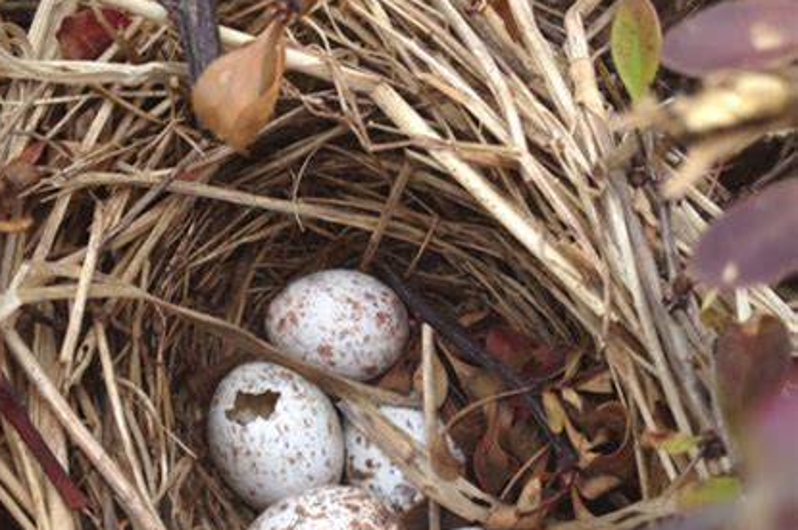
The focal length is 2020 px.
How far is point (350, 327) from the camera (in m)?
0.254
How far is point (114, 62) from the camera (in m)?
0.235
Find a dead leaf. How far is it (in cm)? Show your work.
Position in the image: (243, 89)
Opposite edges: (216, 135), (281, 22)
Size in pixels = √((281 - 216)² + (135 - 22)²) = 130 px
Physical size ≈ 1.3 cm
Distance from the camera = focal length · physical size / size in pixels = 2020 · 1.3 / 130 = 20.2 cm
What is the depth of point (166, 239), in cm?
24.1
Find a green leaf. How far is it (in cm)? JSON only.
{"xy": [637, 43], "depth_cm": 21.4}
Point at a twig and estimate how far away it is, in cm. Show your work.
Position in the image: (477, 358)
Opposite edges: (379, 265), (575, 456)
Size in pixels = √((575 - 379)² + (456 - 265)²) = 274 px
Physical size ≈ 3.5 cm
Distance from the camera = focal length · physical size / size in pixels = 2020 · 3.5 / 274 = 25.8 cm
